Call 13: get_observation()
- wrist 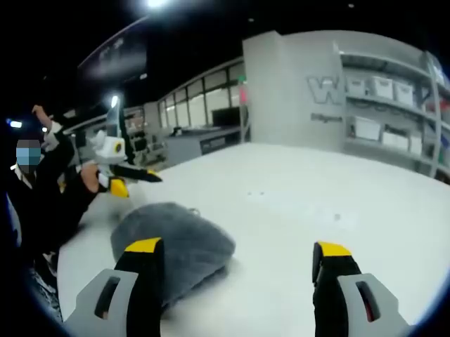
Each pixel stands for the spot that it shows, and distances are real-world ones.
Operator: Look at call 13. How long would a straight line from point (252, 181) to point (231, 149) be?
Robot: Close to 18.7 inches.
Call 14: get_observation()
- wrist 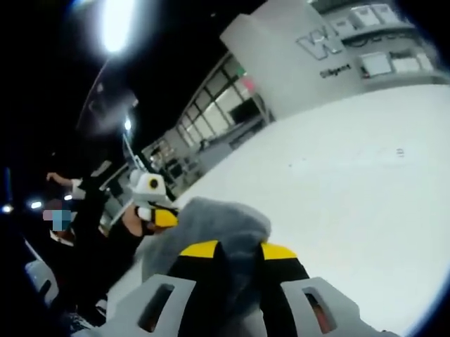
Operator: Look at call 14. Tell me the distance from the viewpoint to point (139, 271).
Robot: It's roughly 9.7 inches from the lens.
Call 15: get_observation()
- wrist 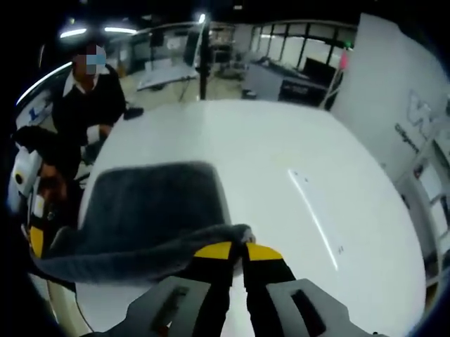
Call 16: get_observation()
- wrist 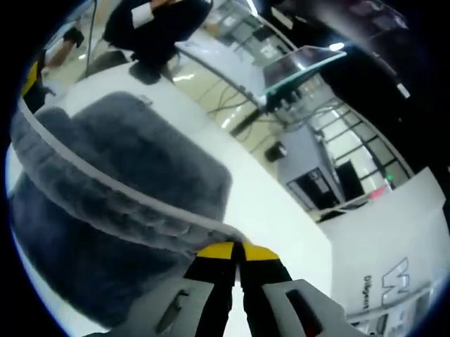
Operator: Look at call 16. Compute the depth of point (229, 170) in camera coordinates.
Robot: Approximately 12.9 inches.
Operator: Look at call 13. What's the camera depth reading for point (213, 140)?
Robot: Looks like 90.8 inches.
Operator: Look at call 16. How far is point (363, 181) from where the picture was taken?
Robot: 96.7 inches from the camera.
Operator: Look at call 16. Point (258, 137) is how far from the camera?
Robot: Around 92.2 inches.
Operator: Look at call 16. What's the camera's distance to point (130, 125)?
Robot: I'd estimate 7.9 inches.
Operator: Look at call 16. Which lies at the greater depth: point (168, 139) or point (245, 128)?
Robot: It would be point (245, 128).
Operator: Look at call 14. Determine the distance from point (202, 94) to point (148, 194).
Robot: Roughly 188.8 inches.
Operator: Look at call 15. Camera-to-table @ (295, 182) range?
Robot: It's 13.7 inches away.
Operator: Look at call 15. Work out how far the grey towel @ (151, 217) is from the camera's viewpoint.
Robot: Maybe 9.2 inches.
